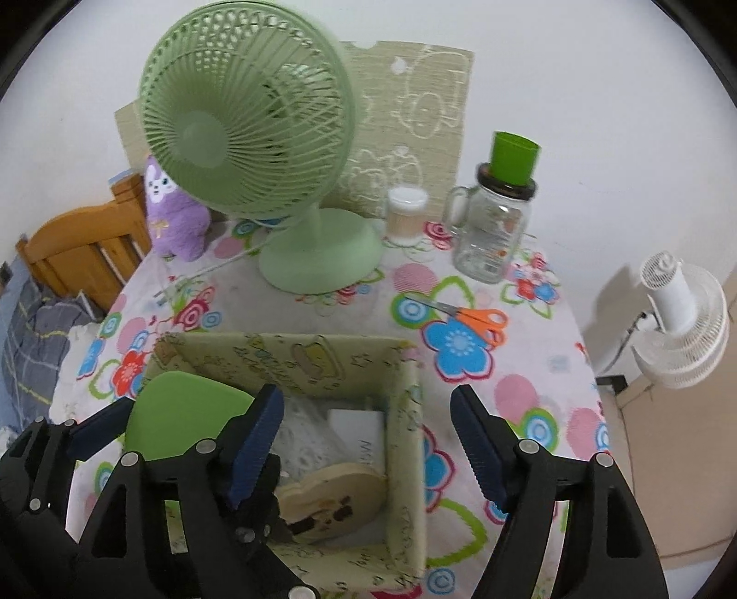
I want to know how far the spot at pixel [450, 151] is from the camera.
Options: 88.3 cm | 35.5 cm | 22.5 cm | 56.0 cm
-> 35.5 cm
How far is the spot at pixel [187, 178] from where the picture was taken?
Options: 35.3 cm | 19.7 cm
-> 19.7 cm
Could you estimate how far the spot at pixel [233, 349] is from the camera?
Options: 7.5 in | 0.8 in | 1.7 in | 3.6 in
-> 7.5 in
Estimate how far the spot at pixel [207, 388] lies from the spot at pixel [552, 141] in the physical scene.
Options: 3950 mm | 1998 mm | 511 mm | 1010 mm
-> 511 mm
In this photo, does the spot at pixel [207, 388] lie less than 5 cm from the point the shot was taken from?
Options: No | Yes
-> No
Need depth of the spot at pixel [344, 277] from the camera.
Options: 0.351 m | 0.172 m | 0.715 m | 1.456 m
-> 0.351 m
